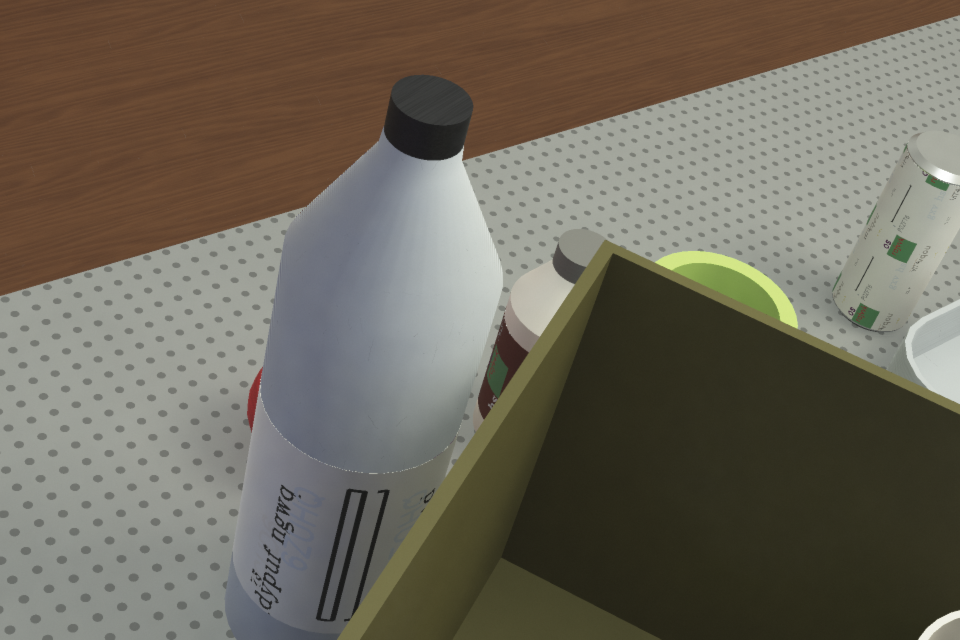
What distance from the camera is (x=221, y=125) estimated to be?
7.160 feet

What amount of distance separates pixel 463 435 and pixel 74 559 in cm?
22.8

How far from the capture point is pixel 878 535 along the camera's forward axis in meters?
0.669

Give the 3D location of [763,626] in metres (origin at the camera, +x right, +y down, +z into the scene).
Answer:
(0.139, 0.151, 0.733)

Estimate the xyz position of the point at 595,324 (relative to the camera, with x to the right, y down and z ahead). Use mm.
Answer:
(52, 2, 668)

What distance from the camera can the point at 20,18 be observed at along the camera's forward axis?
226.4cm

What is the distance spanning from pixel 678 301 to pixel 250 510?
210mm

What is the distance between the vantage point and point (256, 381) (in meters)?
0.780

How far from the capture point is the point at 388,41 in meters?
2.434

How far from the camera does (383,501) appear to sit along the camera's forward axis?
24.58 inches

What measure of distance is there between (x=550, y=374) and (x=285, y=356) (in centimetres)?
11.4

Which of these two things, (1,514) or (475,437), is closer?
(475,437)

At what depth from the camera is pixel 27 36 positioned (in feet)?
7.336

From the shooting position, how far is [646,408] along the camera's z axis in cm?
68.4

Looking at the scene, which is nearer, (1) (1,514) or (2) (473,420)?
(1) (1,514)

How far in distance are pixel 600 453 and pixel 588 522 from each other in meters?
0.048

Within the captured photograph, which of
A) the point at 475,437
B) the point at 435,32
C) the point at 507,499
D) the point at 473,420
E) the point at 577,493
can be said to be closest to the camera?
the point at 475,437

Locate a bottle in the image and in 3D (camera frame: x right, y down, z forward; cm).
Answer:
(363, 371), at (-4.4, 2.0, 56.9)
